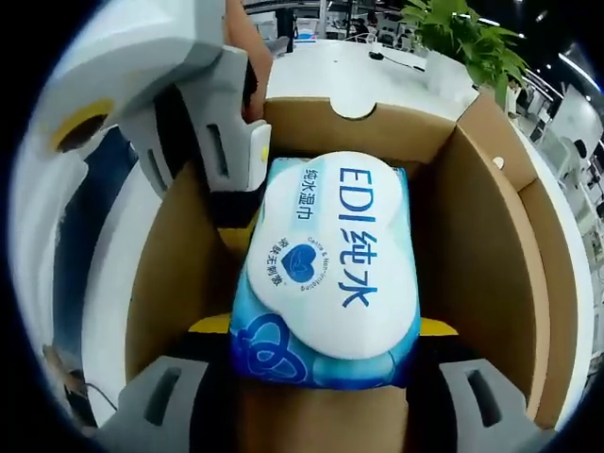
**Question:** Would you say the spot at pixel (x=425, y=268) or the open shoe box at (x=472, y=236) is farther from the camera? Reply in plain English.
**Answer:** Comparing how far the spot at pixel (x=425, y=268) and the open shoe box at (x=472, y=236) are from the camera, the farther is the spot at pixel (x=425, y=268).

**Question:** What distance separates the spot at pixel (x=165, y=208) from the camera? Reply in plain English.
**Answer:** From where the picture was taken, the spot at pixel (x=165, y=208) is about 2.5in away.

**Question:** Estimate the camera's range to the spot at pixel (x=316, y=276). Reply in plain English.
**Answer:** The spot at pixel (x=316, y=276) lies at roughly 3.0in from the camera.

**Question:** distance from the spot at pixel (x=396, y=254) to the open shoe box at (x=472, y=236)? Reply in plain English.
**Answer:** A straight line from the spot at pixel (x=396, y=254) to the open shoe box at (x=472, y=236) would be 2.3in long.

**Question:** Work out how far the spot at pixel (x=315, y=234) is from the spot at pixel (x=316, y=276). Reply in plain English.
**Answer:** The distance separating the spot at pixel (x=315, y=234) and the spot at pixel (x=316, y=276) is roughly 0.7in.

